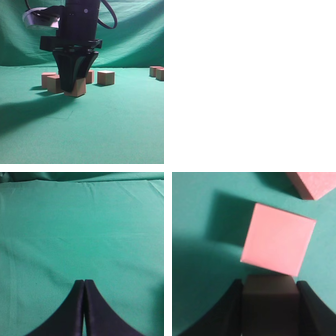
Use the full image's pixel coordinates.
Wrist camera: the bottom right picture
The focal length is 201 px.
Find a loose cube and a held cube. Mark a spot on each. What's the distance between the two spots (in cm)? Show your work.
Loose cube: pixel (278, 239), depth ≈ 9.7 cm
Held cube: pixel (268, 302), depth ≈ 9.6 cm
Offset in the image plane ≈ 3.0 cm
Depth offset = 9.7 - 9.6 = 0.1 cm
Total distance = √(offset in the image plane² + depth offset²) = √(3.0² + 0.1²) = 3.0 cm
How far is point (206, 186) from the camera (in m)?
0.121
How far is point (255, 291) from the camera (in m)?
0.097
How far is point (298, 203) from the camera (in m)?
0.125
